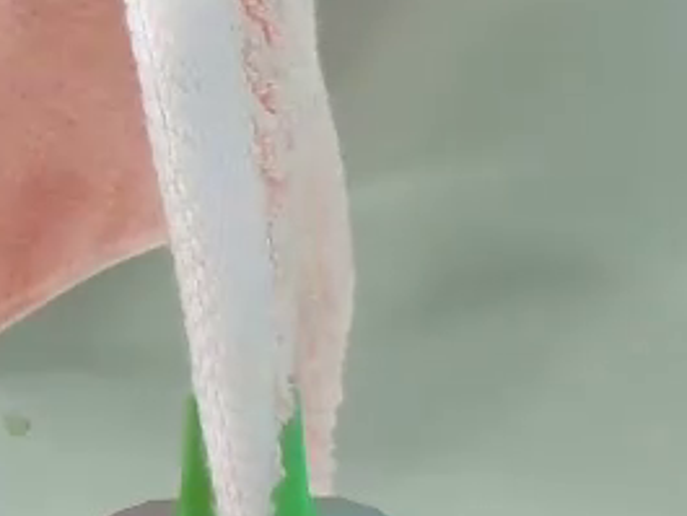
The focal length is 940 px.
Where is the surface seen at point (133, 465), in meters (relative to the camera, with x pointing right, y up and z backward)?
(-0.139, -0.141, -0.611)

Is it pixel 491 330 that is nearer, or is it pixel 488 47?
pixel 488 47

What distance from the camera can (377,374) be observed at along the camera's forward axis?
57.4cm

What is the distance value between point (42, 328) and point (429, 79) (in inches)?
11.38

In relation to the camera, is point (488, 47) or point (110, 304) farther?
point (110, 304)

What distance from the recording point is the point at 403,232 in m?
0.542

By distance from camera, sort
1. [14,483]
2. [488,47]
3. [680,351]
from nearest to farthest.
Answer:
[488,47] < [680,351] < [14,483]

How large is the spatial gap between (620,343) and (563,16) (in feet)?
0.650

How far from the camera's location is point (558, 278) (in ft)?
1.786

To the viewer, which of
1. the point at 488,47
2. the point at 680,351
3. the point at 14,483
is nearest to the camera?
the point at 488,47

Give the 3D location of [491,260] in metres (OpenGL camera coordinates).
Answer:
(0.086, -0.002, -0.544)

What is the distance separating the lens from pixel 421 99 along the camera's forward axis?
51.6 centimetres

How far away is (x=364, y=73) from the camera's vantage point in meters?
0.514

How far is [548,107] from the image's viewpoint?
1.680 ft

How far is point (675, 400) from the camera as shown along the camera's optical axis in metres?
0.565

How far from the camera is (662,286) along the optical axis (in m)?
0.541

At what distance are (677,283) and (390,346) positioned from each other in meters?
0.177

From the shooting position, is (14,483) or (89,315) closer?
(89,315)

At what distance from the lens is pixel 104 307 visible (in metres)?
0.574

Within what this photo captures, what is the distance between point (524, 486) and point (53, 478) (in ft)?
1.048

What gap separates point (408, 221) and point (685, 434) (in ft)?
0.754

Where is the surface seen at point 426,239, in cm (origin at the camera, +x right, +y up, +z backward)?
(4.8, 1.0, -54.2)
